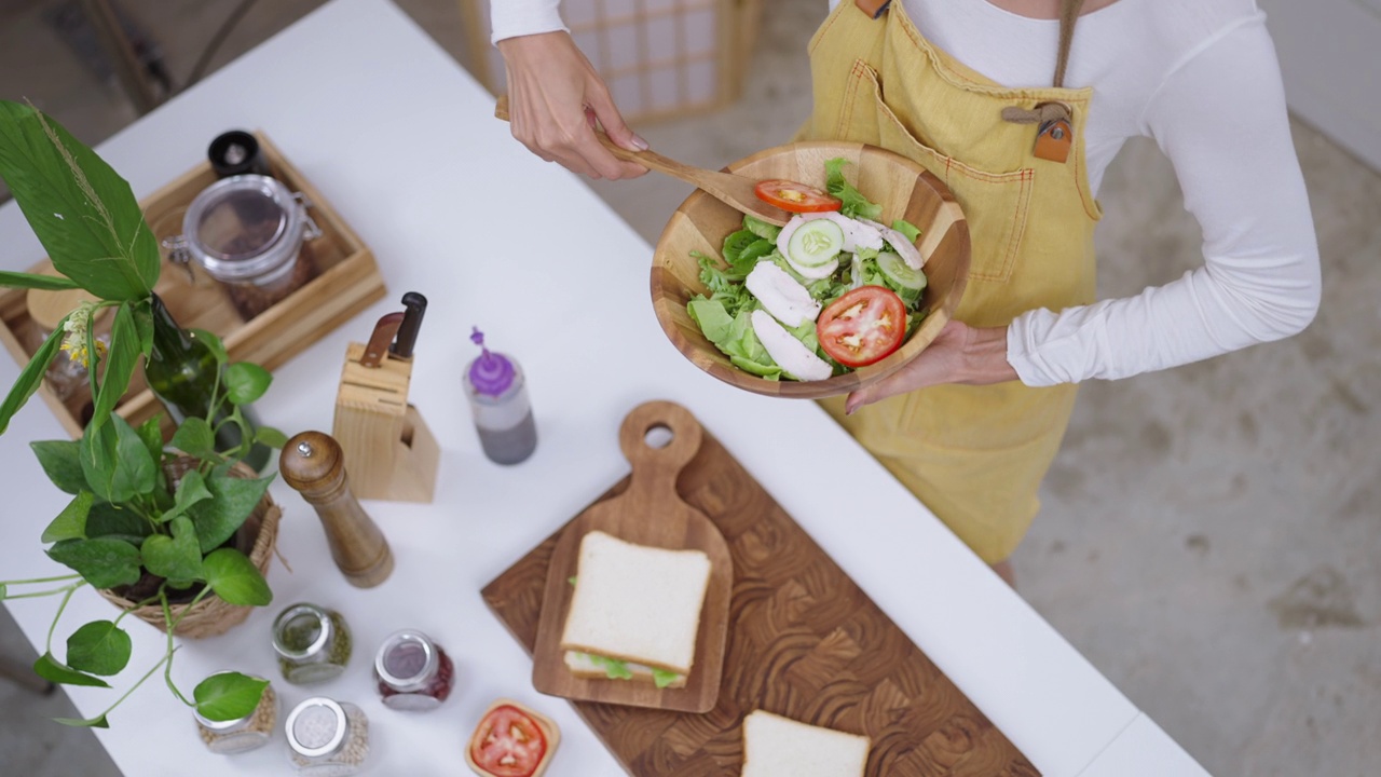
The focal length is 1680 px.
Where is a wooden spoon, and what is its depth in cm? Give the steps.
Pixel: (691, 175)
Endpoints: (494, 106), (790, 216)
Apparent size = sqrt((790 - 494)^2 + (216 - 106)^2) = 316 px
Physical size: about 24.4 cm
Depth = focal length * physical size / apparent size = 1680 * 24.4 / 316 = 129.7 cm
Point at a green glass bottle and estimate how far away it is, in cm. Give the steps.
Pixel: (193, 383)
Endpoints: (153, 295), (259, 471)
Apparent size = sqrt((259 - 153)^2 + (471 - 295)^2) = 205 px
Physical size: about 17.0 cm
Depth = focal length * physical size / apparent size = 1680 * 17.0 / 205 = 139.3 cm
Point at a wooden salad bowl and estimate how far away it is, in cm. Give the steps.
Pixel: (809, 168)
Endpoints: (652, 294), (961, 219)
Apparent size = sqrt((961 - 652)^2 + (294 - 219)^2) = 318 px
Physical size: about 24.8 cm
Depth = focal length * physical size / apparent size = 1680 * 24.8 / 318 = 131.0 cm
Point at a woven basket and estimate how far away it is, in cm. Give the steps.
Pixel: (213, 604)
Endpoints: (164, 628), (282, 510)
Apparent size = sqrt((282 - 164)^2 + (628 - 510)^2) = 167 px
Physical size: about 13.3 cm
Depth = focal length * physical size / apparent size = 1680 * 13.3 / 167 = 133.8 cm
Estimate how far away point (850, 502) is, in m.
1.458
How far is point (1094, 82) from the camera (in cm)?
124.1
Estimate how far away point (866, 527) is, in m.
1.447
